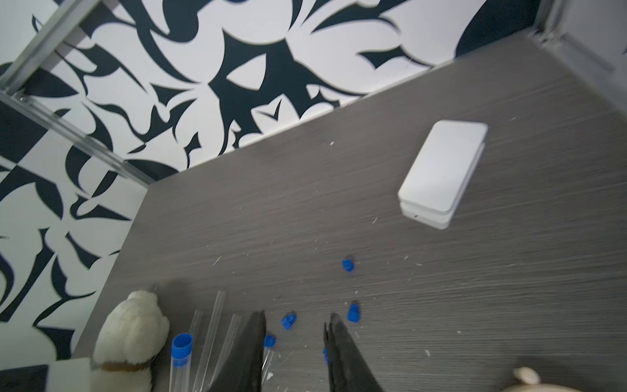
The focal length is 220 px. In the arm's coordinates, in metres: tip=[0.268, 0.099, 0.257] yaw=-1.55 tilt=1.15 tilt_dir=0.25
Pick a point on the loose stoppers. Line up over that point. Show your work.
Loose stoppers: pixel (353, 312)
Spot straight below the gripper: (395, 355)
Offset right in the picture ≈ -0.044 m
Offset up in the picture ≈ 0.047 m
Picture right, in the arm's axes = (cos(yaw), sin(yaw)) = (cos(-1.55), sin(-1.55)) = (0.021, -1.000)
Picture up, in the arm's axes = (-sin(yaw), cos(yaw)) = (1.000, 0.021)
Move = offset right × picture right + offset up × picture up = -0.044 × (0.021, -1.000) + 0.047 × (1.000, 0.021) = (0.046, 0.045) m
Goal = tip + move = (0.268, 0.099) + (0.046, 0.045) = (0.314, 0.144) m
Distance to move = √(0.046² + 0.045²) = 0.064 m
Lined up before the move (within 0.02 m)? 0.064 ≥ 0.02, so no
